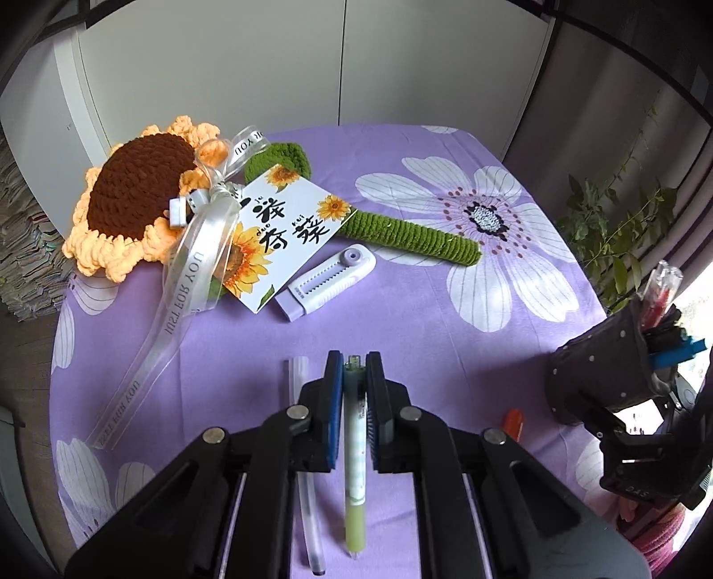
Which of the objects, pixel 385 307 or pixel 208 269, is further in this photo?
pixel 385 307

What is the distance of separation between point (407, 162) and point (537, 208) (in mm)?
175

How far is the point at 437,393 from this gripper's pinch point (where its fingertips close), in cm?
7.2

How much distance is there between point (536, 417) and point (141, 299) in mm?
333

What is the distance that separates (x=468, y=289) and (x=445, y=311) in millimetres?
32

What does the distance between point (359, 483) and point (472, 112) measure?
30.40 inches

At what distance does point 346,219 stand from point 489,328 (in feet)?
0.454

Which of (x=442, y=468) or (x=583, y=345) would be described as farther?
(x=583, y=345)

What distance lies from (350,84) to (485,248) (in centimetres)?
45.5

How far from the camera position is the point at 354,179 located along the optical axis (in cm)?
27.0

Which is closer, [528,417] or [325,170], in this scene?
[528,417]

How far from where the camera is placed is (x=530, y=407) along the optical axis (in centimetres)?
16.1

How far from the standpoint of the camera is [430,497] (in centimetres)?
4.4

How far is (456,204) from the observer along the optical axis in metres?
0.260

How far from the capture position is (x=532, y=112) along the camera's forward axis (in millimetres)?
567

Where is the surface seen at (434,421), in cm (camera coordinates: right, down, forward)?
(2.2, 3.8, 7.0)

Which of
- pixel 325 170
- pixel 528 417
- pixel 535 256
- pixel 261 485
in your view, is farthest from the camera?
pixel 325 170

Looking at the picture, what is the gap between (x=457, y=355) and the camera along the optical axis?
0.181m

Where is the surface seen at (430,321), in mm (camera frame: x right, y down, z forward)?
(53, 22, 193)

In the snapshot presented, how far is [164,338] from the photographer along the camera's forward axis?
0.162 metres

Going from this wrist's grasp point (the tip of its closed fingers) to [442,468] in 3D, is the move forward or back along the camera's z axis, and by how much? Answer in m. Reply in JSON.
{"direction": "back", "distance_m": 0.078}

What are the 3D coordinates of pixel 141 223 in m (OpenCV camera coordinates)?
(-0.182, -0.057, 0.171)

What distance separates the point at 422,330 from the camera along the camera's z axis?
0.622 ft

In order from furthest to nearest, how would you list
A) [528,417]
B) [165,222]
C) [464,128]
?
[464,128] → [165,222] → [528,417]

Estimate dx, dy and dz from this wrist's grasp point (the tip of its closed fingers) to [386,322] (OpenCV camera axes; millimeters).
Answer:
(20, -13, 61)

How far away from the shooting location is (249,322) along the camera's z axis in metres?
0.182

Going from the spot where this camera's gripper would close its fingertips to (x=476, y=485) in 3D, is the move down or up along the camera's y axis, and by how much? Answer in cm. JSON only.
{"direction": "down", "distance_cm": 1.7}
